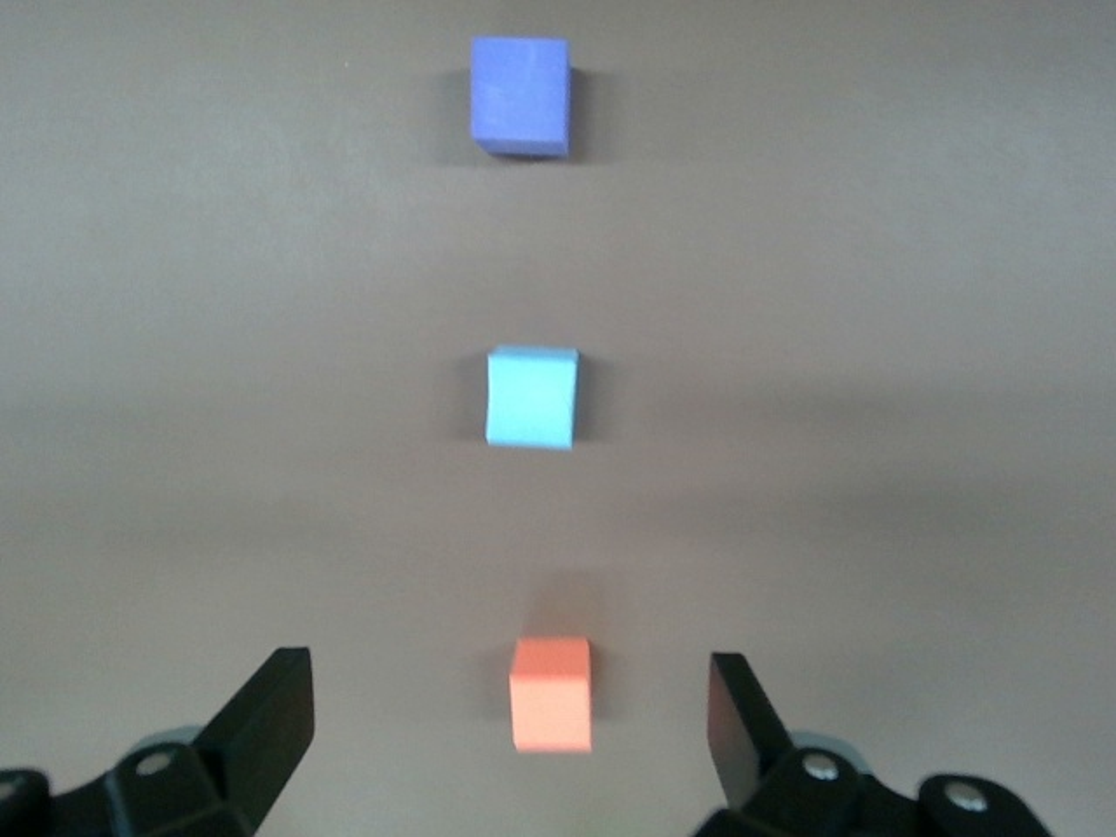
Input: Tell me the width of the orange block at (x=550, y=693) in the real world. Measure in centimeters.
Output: 6.4 centimeters
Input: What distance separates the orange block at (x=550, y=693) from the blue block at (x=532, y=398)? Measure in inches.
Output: 9.2 inches
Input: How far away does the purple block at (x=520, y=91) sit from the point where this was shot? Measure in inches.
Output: 16.7 inches
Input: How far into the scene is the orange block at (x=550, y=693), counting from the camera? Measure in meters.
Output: 0.526 meters
